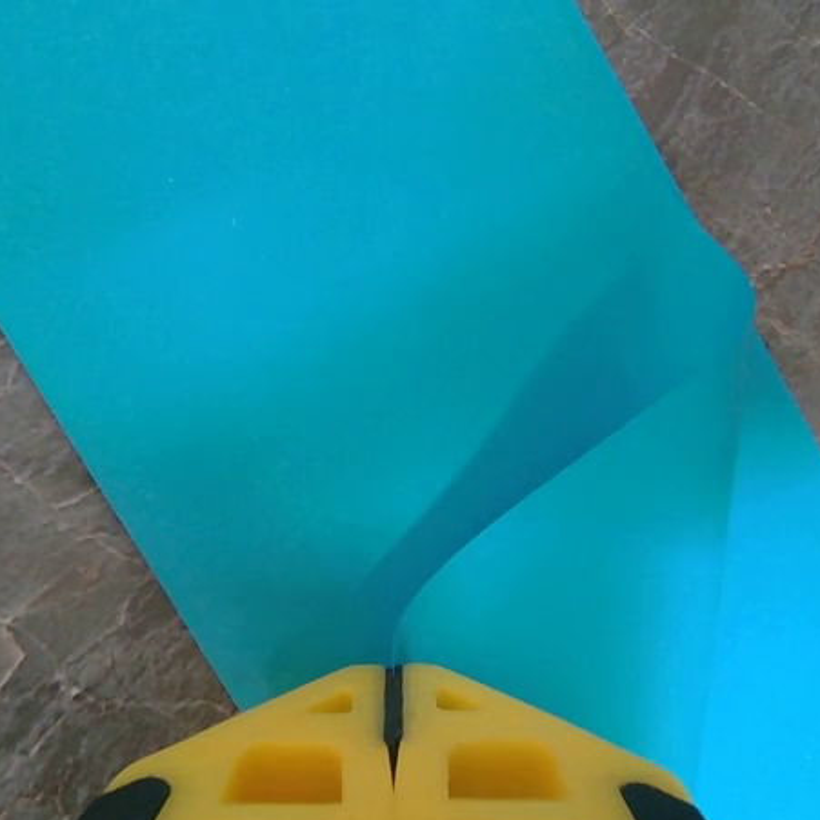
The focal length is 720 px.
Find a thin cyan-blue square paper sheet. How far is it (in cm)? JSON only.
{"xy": [359, 286], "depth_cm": 9.8}
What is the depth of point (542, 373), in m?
0.10
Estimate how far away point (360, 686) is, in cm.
8.3
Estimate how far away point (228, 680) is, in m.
0.09
